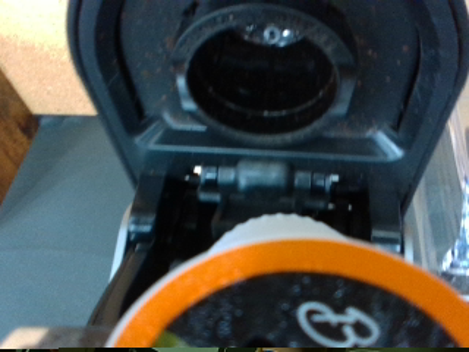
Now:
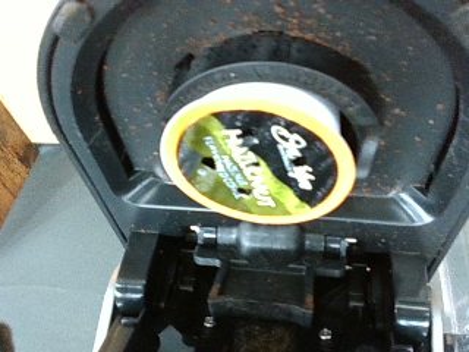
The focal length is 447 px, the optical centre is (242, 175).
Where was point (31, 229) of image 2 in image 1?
[35, 197]
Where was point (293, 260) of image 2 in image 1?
[284, 193]
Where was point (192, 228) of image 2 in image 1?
[195, 169]
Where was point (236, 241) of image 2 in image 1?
[234, 180]
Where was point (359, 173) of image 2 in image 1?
[340, 109]
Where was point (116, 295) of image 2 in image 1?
[129, 229]
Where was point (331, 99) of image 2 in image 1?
[313, 38]
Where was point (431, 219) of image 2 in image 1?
[402, 154]
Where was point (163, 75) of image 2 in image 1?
[172, 21]
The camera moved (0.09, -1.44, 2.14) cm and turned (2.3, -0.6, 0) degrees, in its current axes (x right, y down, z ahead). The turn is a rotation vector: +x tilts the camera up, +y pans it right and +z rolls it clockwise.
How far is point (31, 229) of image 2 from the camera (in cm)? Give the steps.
Match in image 1: (35, 197)
Lens distortion: small
With the camera's turn undone = (35, 197) rotated by (-2.3, 0.6, 0) degrees = (40, 215)
Shift in y = 215 − 229 = -14 px
Pixels from centre = 215 − 175 = 40 px
Depth = (focal length × move down − pixels from centre × move ahead) / shift = (447 × (-1.44) − 40 × 2.14) / (-14) = (-643.68 − 85.6) / (-14) = -729.28 / (-14) = 52.1 cm
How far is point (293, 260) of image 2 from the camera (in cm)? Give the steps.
Match in image 1: (284, 193)
Lens distortion: small
With the camera's turn undone = (284, 193) rotated by (-2.3, 0.6, 0) degrees = (289, 211)
Shift in y = 211 − 260 = -49 px
Pixels from centre = 211 − 175 = 36 px
Depth = (focal length × move down − pixels from centre × move ahead) / shift = (447 × (-1.44) − 36 × 2.14) / (-49) = (-643.68 − 77.04) / (-49) = -720.72 / (-49) = 14.7 cm
